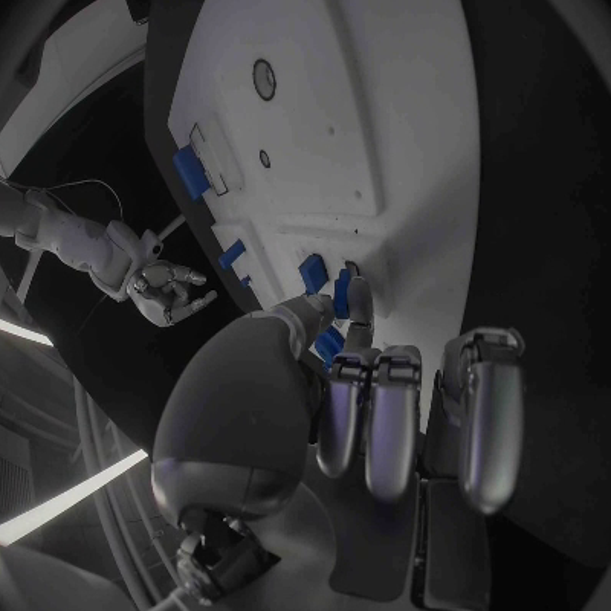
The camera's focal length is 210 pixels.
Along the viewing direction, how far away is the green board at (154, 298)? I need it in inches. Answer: I'd need a view that shows the green board, and this one doesn't.
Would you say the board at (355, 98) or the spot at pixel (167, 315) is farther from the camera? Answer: The spot at pixel (167, 315)
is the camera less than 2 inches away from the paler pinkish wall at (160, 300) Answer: This photo doesn't show any paler pinkish wall.
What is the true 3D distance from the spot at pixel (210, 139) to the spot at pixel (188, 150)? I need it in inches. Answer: 3.6 inches
